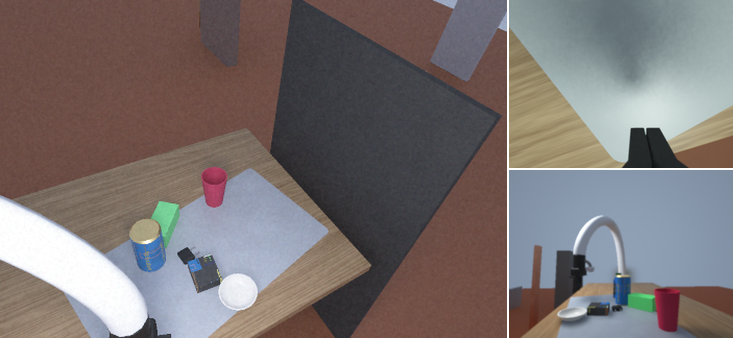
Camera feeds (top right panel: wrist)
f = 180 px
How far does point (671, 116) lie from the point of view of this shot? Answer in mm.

144 millimeters

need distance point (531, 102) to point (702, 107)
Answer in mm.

136 millimeters

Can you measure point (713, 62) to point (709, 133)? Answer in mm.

58 millimeters

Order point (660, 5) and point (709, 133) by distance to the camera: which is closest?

point (660, 5)

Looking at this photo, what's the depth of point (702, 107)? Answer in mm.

140 millimeters

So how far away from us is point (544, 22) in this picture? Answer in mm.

130 millimeters

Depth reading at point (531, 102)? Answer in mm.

147 millimeters

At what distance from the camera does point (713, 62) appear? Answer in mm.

131 millimeters

